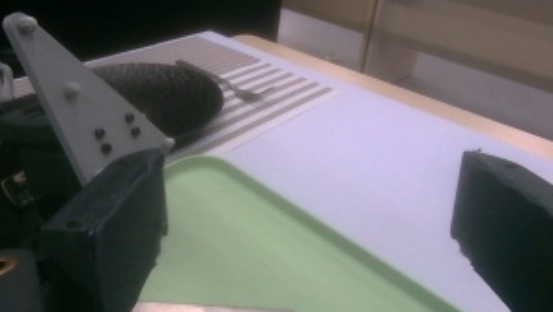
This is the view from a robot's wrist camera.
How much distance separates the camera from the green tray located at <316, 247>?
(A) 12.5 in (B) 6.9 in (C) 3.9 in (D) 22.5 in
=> (A)
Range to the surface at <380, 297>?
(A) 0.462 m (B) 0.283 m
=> (B)
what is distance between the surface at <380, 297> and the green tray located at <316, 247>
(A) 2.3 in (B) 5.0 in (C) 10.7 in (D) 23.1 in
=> (A)
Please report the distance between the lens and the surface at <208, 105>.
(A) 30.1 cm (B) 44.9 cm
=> (B)
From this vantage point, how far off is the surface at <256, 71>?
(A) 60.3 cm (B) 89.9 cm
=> (A)
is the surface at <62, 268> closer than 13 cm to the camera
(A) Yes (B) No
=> (A)
